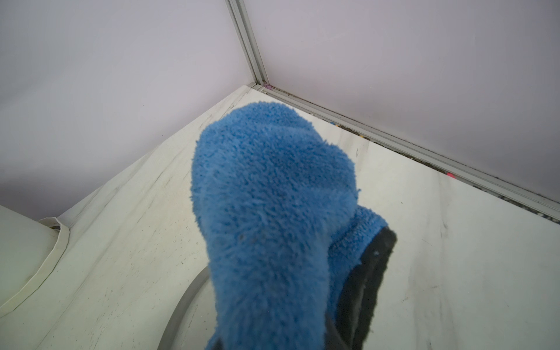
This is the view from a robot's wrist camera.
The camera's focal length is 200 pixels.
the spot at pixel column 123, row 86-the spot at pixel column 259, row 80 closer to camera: the spot at pixel column 123, row 86
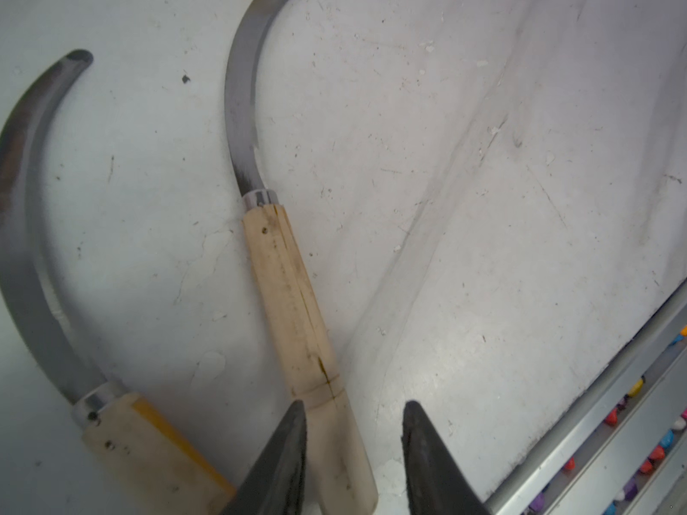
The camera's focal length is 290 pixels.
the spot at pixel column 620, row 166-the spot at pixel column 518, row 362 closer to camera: the spot at pixel column 518, row 362
